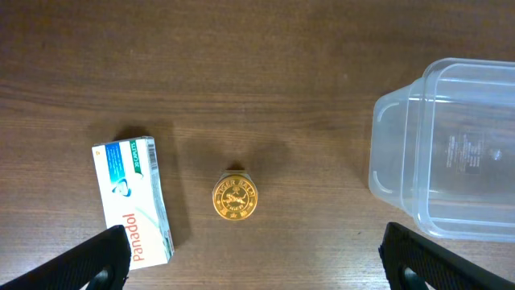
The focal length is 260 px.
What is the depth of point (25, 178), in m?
0.263
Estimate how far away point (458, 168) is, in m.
0.295
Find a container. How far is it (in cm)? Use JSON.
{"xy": [442, 173], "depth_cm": 29.4}
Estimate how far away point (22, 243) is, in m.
0.263
